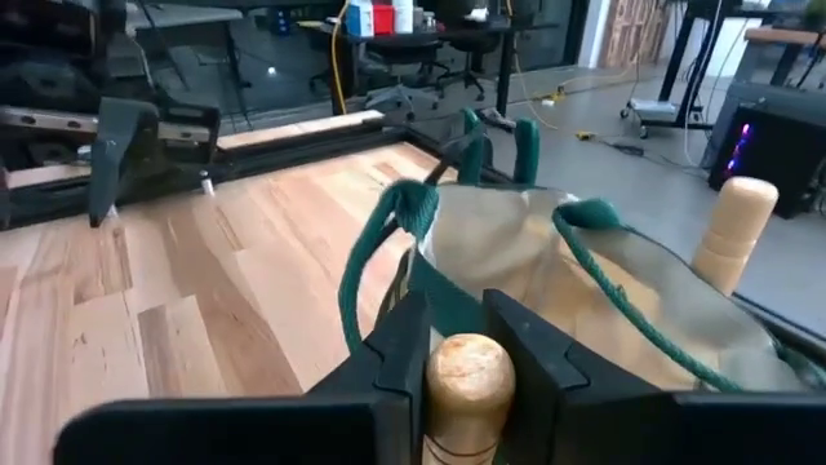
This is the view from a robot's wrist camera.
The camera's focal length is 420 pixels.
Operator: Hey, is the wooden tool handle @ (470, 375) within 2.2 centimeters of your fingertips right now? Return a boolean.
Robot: False
